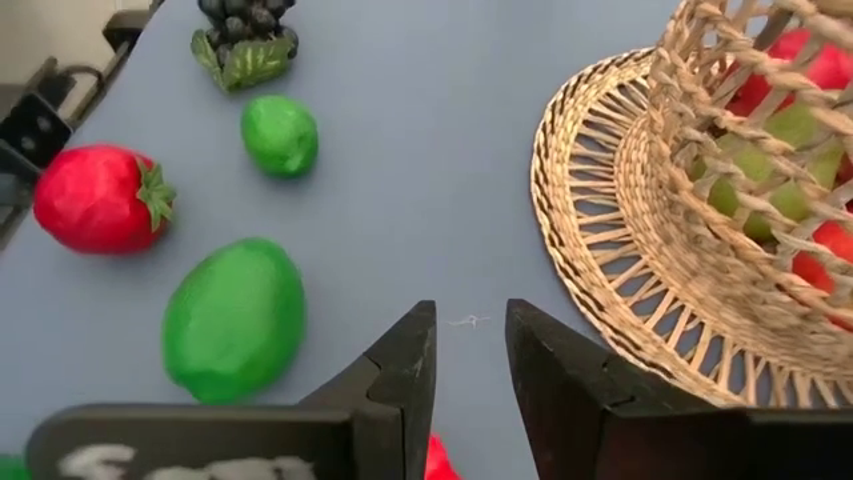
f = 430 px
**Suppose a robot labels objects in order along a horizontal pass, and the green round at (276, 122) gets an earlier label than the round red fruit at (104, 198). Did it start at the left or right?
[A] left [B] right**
B

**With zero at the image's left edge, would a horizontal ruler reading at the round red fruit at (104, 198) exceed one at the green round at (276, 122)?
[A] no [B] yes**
A

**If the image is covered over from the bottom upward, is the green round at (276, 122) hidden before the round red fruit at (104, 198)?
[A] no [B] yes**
A

